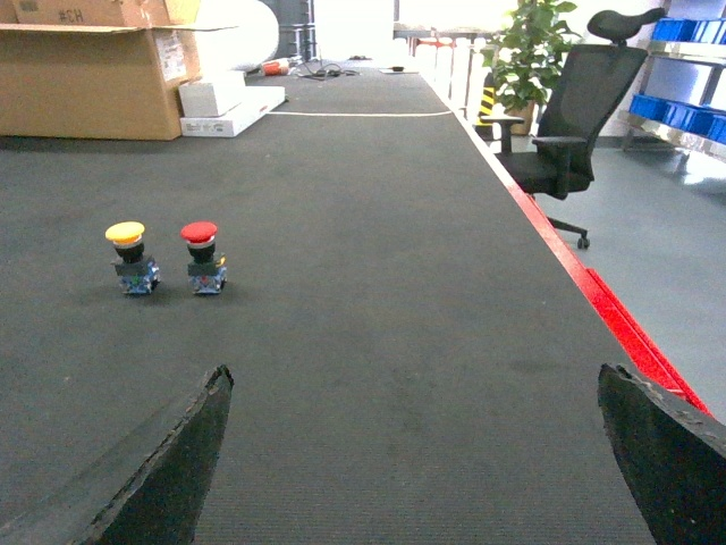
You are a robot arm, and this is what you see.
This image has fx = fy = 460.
**Report the depth value at the point at <264, 424>. Answer in a sentence.**
That's 14.4 inches.

**Report the depth value at the point at <466, 405>. Answer in a sentence.**
That's 15.1 inches.

**Report the depth value at the point at <86, 251>. Answer in a sentence.**
That's 24.1 inches.

**Report the depth value at the point at <135, 22>. Answer in a sentence.**
That's 40.7 inches.

